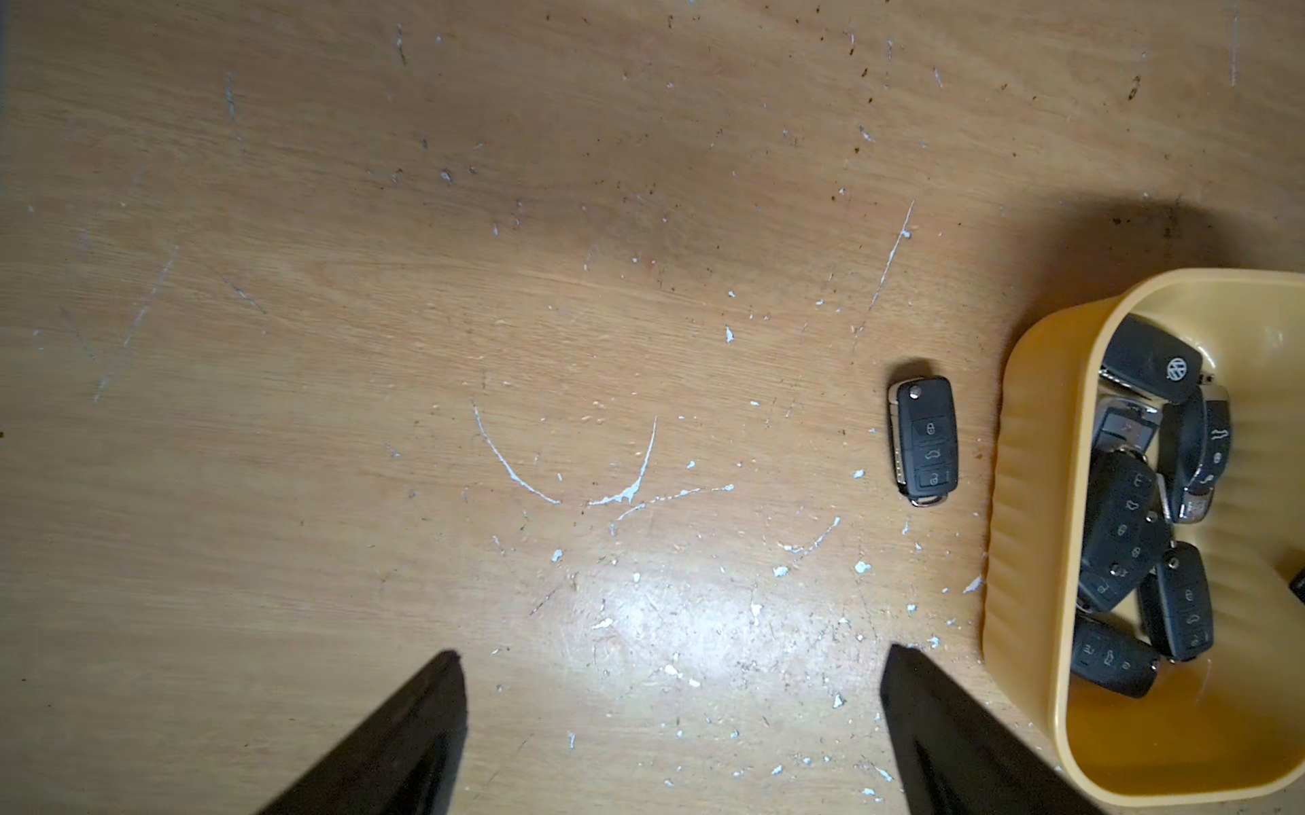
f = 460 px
Estimate, in the real 3D scene, the distance from the shallow yellow plastic storage box located at (1207, 739) to the black car key located at (921, 411). Answer in cm.
=> 24.8cm
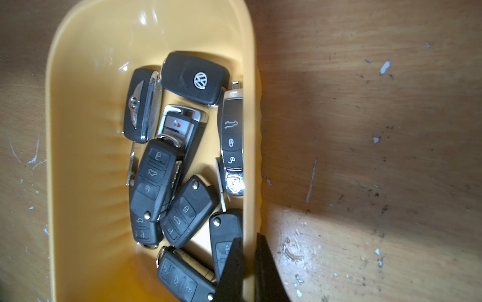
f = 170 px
Estimate, in the real 3D scene, the distance from the black VW key located at (156, 178) to the black flip car key located at (144, 92). Answer in cm.
=> 7.2cm
